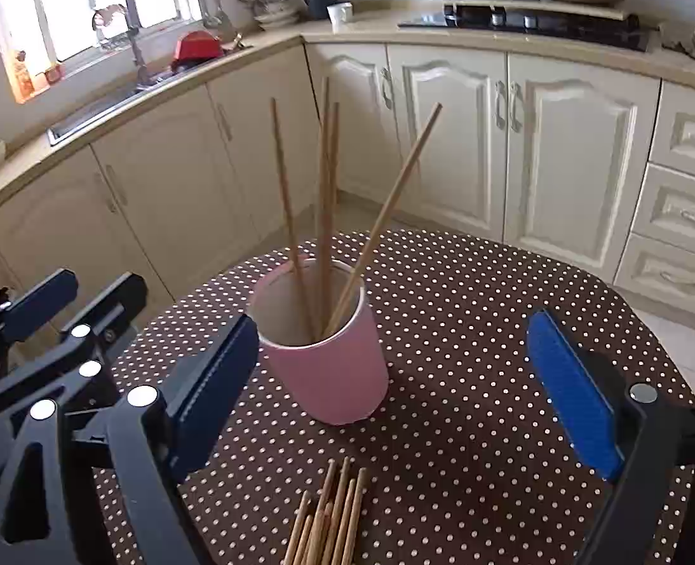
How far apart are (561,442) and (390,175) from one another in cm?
131.4

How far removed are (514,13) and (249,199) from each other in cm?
112.3

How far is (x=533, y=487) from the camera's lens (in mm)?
228

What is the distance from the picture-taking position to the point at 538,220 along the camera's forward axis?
1.093m

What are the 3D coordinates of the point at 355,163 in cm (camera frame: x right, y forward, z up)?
(2.9, 154.3, 48.1)

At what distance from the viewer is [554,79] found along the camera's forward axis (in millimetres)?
762

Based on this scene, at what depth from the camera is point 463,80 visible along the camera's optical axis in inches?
37.47

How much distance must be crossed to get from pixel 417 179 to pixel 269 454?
4.015ft

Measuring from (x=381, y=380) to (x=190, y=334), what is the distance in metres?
0.220

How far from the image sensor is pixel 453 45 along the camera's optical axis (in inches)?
35.18

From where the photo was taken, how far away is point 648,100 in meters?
0.618

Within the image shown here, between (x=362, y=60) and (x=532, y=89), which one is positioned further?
(x=362, y=60)

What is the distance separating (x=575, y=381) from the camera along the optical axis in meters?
0.081

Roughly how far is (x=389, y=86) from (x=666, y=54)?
0.861m

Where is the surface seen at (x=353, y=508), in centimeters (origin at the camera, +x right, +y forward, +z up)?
(-0.1, 24.7, -16.4)

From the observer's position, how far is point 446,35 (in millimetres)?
882

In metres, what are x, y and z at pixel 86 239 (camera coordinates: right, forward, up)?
(-0.818, 1.020, 0.088)

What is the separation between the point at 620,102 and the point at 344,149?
1087 millimetres

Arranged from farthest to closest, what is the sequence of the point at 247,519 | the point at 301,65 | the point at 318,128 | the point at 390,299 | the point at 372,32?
the point at 318,128 → the point at 301,65 → the point at 372,32 → the point at 390,299 → the point at 247,519

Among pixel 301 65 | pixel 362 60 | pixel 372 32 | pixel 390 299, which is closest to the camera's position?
pixel 390 299

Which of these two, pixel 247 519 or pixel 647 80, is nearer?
pixel 247 519

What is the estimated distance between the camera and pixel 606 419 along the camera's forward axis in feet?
0.214

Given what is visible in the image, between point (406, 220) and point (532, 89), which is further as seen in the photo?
point (406, 220)
